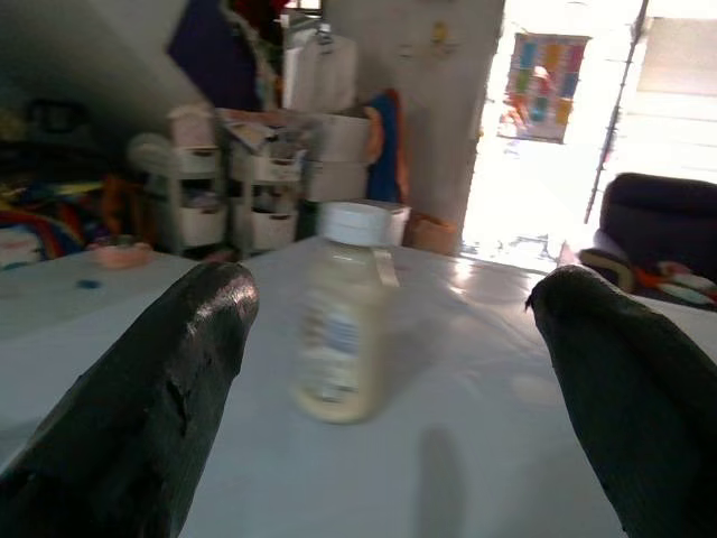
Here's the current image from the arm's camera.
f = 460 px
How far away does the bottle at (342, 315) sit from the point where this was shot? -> 10.1 in
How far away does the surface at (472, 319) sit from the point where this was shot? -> 19.0 in
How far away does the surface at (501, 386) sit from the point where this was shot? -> 13.9 in
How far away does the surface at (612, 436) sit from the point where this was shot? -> 2.9 in
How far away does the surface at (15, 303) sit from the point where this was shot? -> 36.6 in
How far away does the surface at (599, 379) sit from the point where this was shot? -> 3.0 in
